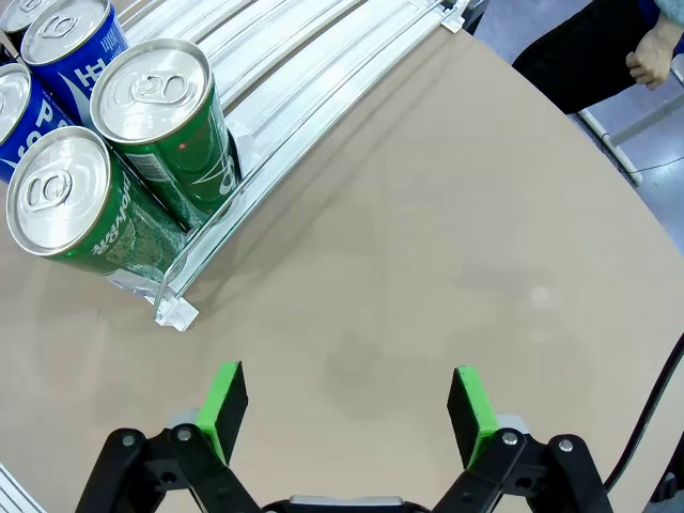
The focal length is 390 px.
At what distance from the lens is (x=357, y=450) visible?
252mm

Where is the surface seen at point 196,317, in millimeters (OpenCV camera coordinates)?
(-98, 35, 248)

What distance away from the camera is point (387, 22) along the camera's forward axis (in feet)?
1.005

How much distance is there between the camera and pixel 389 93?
0.972 ft

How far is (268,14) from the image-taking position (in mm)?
291

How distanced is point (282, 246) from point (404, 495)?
0.207m

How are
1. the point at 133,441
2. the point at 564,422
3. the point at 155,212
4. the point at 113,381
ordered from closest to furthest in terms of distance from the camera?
the point at 133,441 → the point at 155,212 → the point at 113,381 → the point at 564,422

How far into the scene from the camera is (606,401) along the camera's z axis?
0.942 feet

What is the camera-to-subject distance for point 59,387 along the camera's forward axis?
225 mm

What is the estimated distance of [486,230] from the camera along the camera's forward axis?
290 millimetres

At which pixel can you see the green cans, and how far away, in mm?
(165, 123), 127 mm

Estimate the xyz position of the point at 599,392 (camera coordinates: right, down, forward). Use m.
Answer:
(0.241, 0.118, 0.287)

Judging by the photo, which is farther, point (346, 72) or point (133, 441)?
point (346, 72)

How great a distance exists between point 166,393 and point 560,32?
39.32 inches

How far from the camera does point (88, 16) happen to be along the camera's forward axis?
0.413ft

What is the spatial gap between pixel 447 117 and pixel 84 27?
10.81 inches

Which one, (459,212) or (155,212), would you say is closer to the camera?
(155,212)

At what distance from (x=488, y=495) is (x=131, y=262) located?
17.9cm
